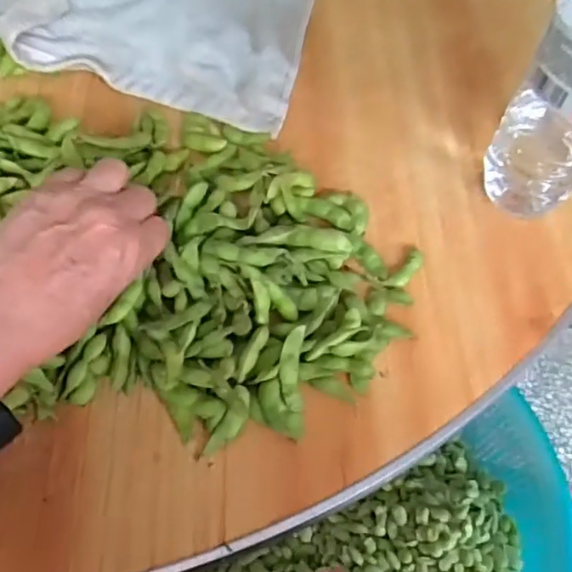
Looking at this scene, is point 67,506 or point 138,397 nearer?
point 67,506

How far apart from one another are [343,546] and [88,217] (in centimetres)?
34.7

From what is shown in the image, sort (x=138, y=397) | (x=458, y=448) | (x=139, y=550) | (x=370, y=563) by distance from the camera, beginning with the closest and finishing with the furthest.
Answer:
1. (x=139, y=550)
2. (x=138, y=397)
3. (x=370, y=563)
4. (x=458, y=448)

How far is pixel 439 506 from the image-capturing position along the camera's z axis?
0.508m

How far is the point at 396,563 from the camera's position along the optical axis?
49.1 cm

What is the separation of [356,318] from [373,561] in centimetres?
23.1

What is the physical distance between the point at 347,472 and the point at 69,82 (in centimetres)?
40.6

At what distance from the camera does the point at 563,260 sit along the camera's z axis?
44.5 cm

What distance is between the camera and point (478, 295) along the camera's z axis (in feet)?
1.407

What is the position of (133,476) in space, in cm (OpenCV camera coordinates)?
(-8.8, 11.1, 35.6)

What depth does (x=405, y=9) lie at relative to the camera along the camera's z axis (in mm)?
595

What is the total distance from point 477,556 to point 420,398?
18.8 centimetres

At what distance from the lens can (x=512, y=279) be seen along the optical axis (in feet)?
1.428

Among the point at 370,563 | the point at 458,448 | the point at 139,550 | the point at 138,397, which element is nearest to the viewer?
the point at 139,550

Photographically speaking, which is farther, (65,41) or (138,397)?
(65,41)

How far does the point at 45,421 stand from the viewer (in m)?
0.371

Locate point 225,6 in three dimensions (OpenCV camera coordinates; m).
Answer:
(-0.051, -0.236, 0.548)

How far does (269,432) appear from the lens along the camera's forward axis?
0.368 metres

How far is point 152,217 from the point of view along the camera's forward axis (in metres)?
0.388

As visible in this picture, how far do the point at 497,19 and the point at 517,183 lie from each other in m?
0.199

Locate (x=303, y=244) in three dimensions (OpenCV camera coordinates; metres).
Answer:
(0.012, -0.027, 0.419)

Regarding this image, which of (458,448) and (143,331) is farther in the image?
(458,448)

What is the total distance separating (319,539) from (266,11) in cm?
46.4
